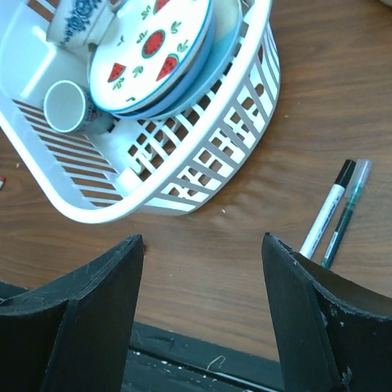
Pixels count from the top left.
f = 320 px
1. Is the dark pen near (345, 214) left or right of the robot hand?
right
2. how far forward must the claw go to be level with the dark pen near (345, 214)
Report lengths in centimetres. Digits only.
12.4
